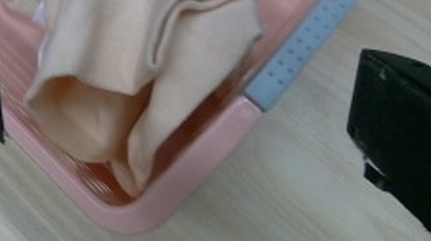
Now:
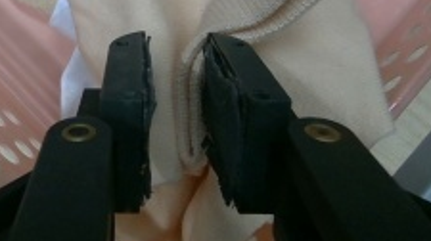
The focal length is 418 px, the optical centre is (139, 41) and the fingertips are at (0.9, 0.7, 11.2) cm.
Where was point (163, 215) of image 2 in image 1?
[101, 132]
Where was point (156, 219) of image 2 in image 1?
[91, 134]
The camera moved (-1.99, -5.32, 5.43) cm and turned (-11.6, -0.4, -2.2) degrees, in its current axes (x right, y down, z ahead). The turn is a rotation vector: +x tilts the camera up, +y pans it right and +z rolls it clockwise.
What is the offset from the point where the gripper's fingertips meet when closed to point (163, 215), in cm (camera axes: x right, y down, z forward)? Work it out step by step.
Same point in image 1: (101, 132)
Lens distortion: small
With the camera's turn undone = (101, 132) rotated by (11.6, 0.4, 2.2) degrees = (103, 45)
Disparity in y = 45 - 215 = -170 px
Pixels from centre = 45 - 41 = 4 px
Depth = (focal length * move down - pixels from centre * move ahead) / disparity = (418 * (-5.32) - 4 * 5.43) / (-170) = (-2223.76 - 21.72) / (-170) = -2245.48 / (-170) = 13.2 cm
Right of the camera = (x - centre x) * depth / focal length = (163 - 139) * 13.2 / 418 = 0.8 cm
Down from the camera = (y - centre y) * depth / focal length = (215 - 41) * 13.2 / 418 = 5.5 cm
Offset = (right, down, depth) - fingertips = (0.8, 5.5, 13.2) - (0.9, 0.7, 11.2) = (-0.1, 4.8, 2.0) cm
Between the fingers? no
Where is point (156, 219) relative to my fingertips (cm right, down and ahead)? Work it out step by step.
Same point in image 1: (91, 134)
Lens distortion: small
With the camera's turn undone = (91, 134) rotated by (11.6, 0.4, 2.2) degrees = (93, 46)
Disparity in y = 46 - 219 = -173 px
Pixels from centre = 46 - 41 = 5 px
Depth = (focal length * move down - pixels from centre * move ahead) / disparity = (418 * (-5.32) - 5 * 5.43) / (-173) = (-2223.76 - 27.15) / (-173) = -2250.91 / (-173) = 13.0 cm
Right of the camera = (x - centre x) * depth / focal length = (156 - 139) * 13.0 / 418 = 0.5 cm
Down from the camera = (y - centre y) * depth / focal length = (219 - 41) * 13.0 / 418 = 5.5 cm
Offset = (right, down, depth) - fingertips = (0.5, 5.5, 13.0) - (0.9, 0.7, 11.2) = (-0.4, 4.8, 1.8) cm
Between the fingers? no
